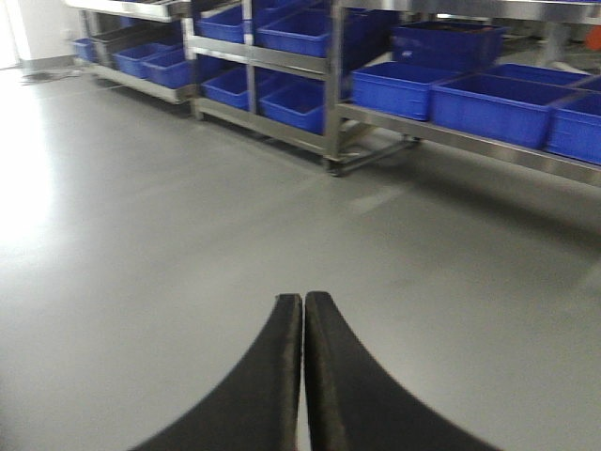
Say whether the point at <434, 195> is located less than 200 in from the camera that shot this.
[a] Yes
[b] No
a

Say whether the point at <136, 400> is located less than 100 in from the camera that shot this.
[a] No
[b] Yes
b

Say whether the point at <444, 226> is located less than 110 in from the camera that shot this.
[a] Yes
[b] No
a

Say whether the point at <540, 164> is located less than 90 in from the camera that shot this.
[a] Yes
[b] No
a

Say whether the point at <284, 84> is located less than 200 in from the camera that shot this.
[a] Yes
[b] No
a

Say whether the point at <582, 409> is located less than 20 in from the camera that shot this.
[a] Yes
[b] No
b

